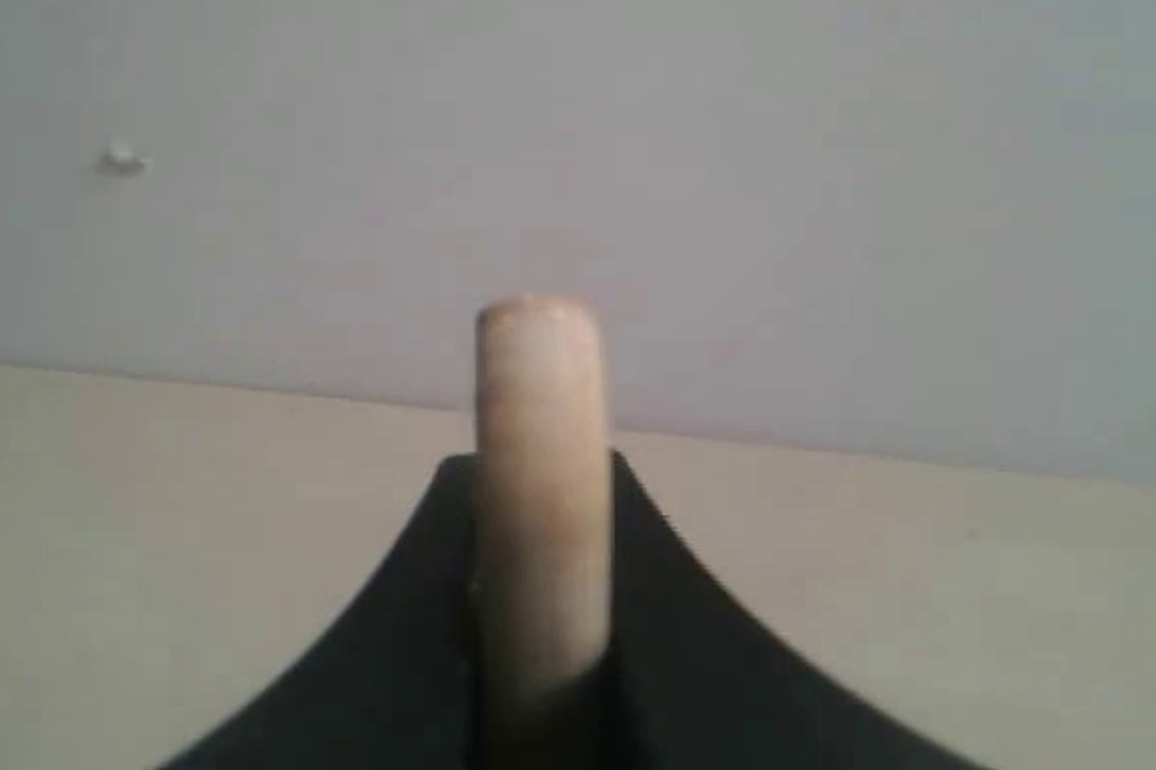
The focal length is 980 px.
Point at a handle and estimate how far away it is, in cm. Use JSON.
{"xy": [540, 452], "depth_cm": 8.0}
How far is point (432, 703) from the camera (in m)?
0.072
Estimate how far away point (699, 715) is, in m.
0.069
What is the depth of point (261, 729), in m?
0.069
